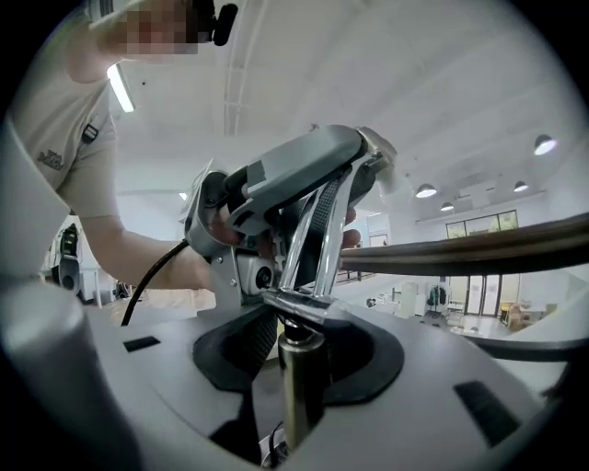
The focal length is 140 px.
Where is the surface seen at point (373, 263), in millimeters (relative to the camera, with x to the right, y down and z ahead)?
(236, 91, 392)

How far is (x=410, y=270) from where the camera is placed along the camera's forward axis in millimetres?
287

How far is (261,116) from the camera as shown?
2248mm

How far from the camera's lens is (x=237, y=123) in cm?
225.1

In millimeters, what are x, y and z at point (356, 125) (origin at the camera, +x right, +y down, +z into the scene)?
(1409, -2548, 2617)

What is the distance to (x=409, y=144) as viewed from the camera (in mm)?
2834

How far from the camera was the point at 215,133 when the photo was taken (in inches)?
91.41

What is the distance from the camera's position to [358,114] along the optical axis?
2.310 m

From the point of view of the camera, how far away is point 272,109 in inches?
84.65

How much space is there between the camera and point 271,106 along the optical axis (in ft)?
6.793

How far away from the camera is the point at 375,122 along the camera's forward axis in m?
2.455

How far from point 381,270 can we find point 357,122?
3622mm

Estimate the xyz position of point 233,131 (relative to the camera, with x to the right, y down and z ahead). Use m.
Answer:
(-1.321, -2.160, 2.369)
